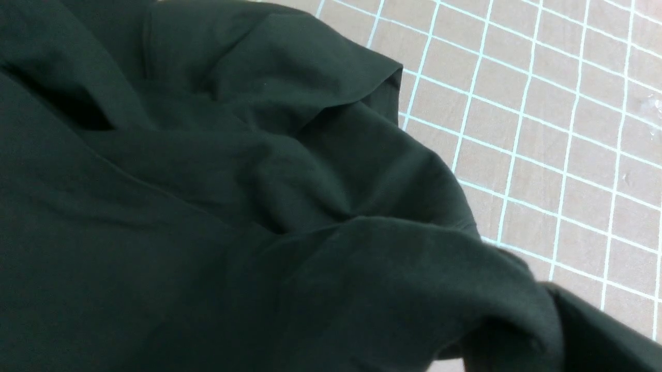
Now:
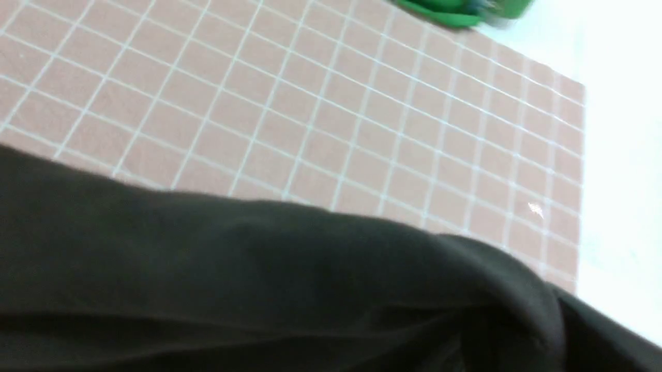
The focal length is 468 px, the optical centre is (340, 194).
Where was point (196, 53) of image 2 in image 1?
out of view
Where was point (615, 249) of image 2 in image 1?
out of view
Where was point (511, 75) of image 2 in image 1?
out of view
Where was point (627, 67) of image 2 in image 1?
out of view
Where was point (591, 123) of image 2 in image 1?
out of view
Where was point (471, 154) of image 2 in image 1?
[574, 49]
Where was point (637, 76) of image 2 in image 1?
out of view
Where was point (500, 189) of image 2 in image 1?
[612, 91]
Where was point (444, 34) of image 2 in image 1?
out of view
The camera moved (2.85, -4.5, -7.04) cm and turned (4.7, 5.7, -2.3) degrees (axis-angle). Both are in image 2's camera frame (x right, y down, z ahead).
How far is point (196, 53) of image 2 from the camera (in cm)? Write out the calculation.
Match in image 1: out of view, so can't triangulate
Depth ≈ 48.2 cm
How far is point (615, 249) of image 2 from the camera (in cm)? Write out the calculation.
Match in image 1: out of view, so can't triangulate
Depth ≈ 57.9 cm
